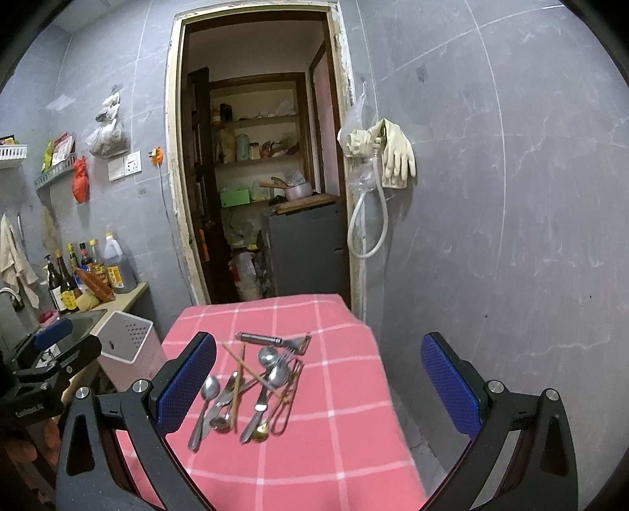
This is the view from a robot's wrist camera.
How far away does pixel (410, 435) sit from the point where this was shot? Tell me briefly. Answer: Somewhere near 34 inches.
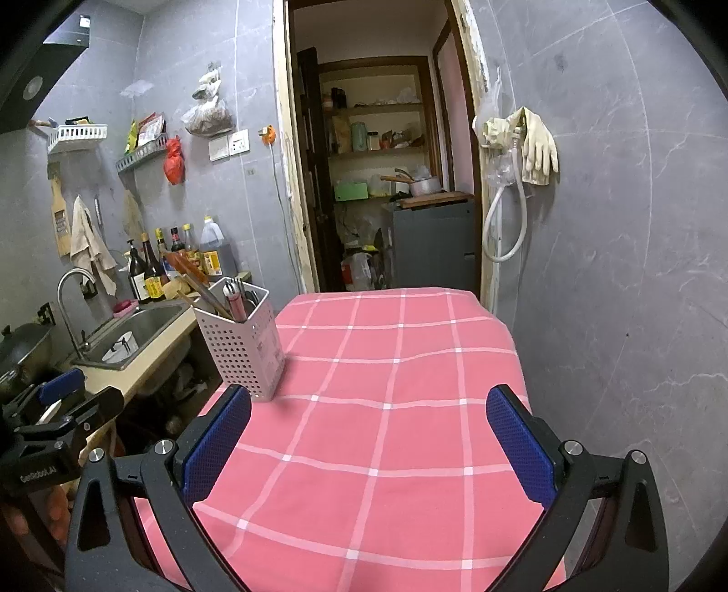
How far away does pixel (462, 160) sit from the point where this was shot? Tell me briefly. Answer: Somewhere near 61 inches.
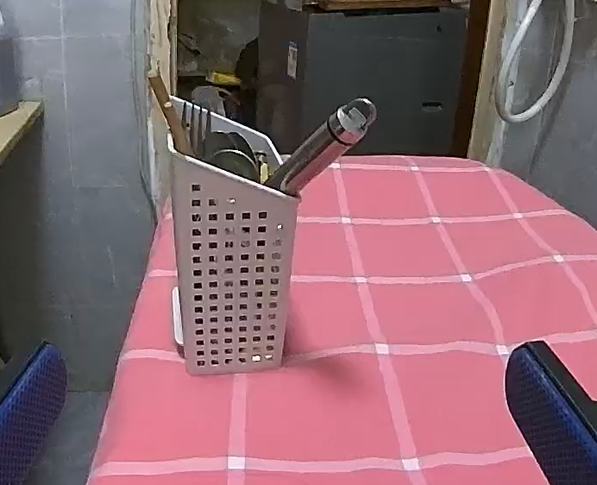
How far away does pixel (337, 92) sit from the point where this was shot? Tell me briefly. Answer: Somewhere near 54 inches.
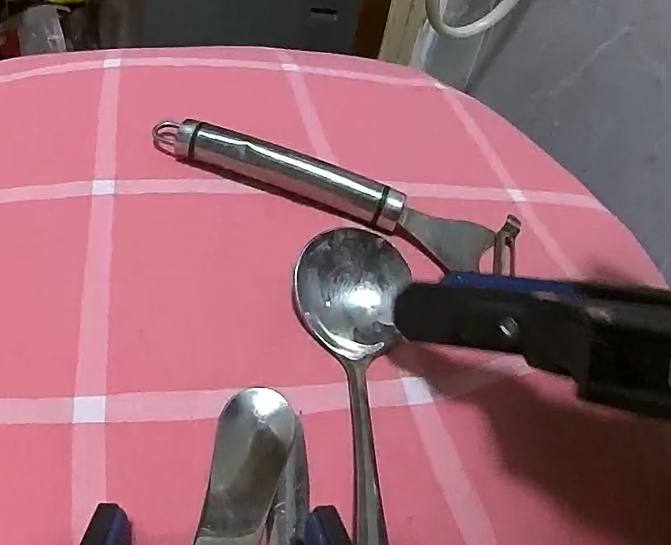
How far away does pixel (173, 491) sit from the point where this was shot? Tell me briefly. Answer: Somewhere near 5 inches.
